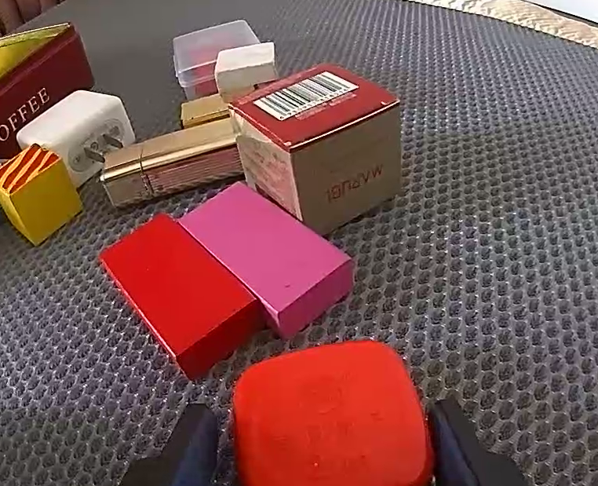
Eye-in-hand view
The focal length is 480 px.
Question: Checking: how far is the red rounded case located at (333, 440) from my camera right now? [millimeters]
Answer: 104 millimeters

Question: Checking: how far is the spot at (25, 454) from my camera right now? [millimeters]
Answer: 147 millimeters

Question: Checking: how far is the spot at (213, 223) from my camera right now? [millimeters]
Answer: 179 millimeters

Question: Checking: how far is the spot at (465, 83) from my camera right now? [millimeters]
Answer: 278 millimeters

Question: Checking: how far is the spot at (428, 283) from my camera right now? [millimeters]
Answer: 175 millimeters

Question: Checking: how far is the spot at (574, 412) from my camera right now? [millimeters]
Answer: 133 millimeters

